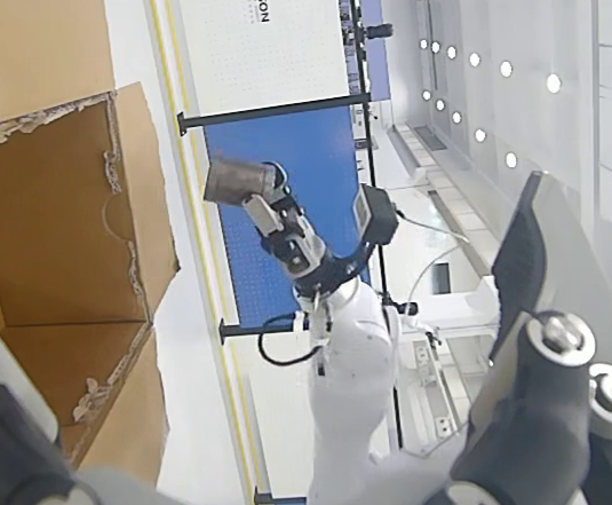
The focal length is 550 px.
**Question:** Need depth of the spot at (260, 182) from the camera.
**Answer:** About 0.560 m.

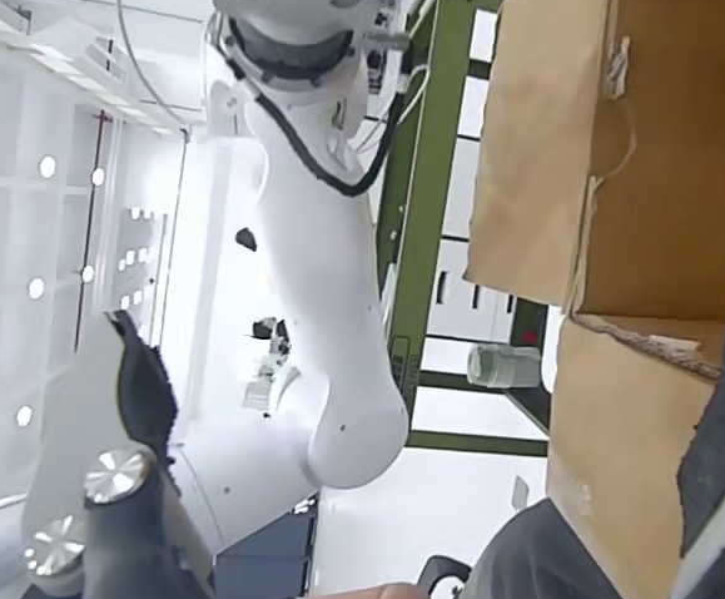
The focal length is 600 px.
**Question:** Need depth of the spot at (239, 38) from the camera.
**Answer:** About 0.299 m.

